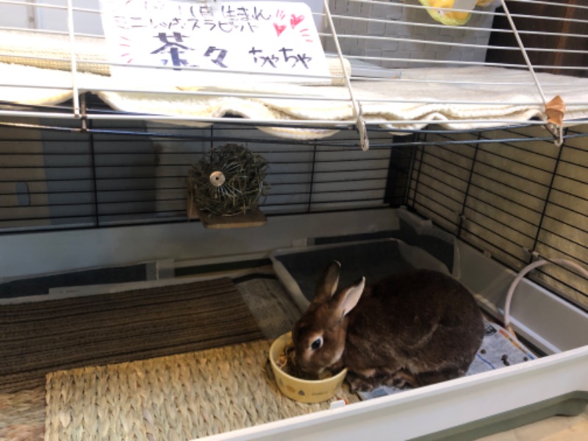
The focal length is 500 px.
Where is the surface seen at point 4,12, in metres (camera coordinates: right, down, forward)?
(-0.74, -0.53, 1.28)

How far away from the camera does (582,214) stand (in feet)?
4.32

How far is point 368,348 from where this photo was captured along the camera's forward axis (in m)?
1.08

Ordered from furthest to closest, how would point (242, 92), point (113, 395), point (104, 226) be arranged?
point (104, 226) > point (113, 395) > point (242, 92)

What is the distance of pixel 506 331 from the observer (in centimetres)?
134

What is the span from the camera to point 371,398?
3.61 feet

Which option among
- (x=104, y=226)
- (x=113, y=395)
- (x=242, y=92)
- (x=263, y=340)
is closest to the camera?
(x=242, y=92)

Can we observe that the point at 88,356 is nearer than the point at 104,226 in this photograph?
Yes

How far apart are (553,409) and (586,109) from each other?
26.5 inches

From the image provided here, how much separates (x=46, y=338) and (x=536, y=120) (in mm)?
1207

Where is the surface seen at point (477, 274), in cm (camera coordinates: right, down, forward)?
(58, 17, 157)

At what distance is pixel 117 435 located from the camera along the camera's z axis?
38.5 inches

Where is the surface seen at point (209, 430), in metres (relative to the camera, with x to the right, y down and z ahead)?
(-0.17, 0.42, 1.01)

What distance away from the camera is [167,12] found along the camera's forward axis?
82 centimetres

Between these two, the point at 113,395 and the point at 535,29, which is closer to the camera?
the point at 113,395

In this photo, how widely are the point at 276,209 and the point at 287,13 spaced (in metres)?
1.02

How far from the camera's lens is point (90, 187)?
160cm

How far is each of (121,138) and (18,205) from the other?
1.25 ft

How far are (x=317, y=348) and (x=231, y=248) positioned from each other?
71 centimetres

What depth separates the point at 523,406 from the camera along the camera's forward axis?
1080mm

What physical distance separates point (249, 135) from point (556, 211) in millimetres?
976

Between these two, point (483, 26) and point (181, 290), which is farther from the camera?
point (483, 26)

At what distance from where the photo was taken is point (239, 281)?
5.13 feet
